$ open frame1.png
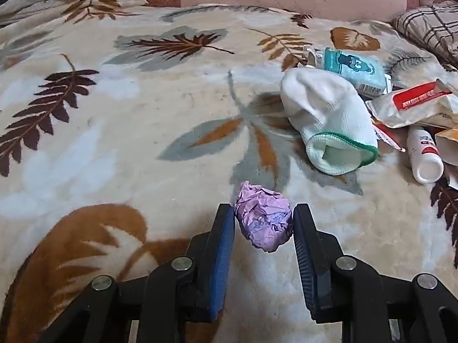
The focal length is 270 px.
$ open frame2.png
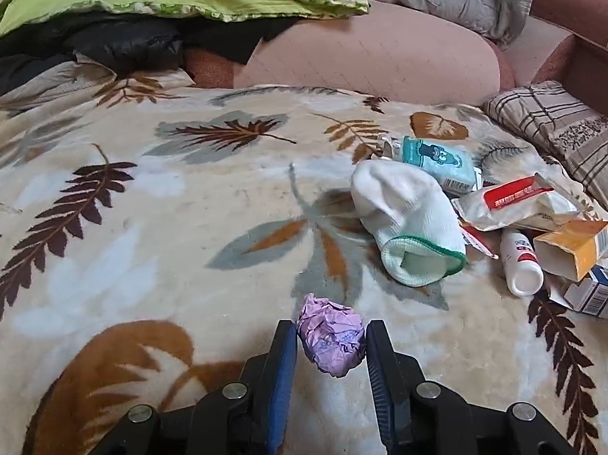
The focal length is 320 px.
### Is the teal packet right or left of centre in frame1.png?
right

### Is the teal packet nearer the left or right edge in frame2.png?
right

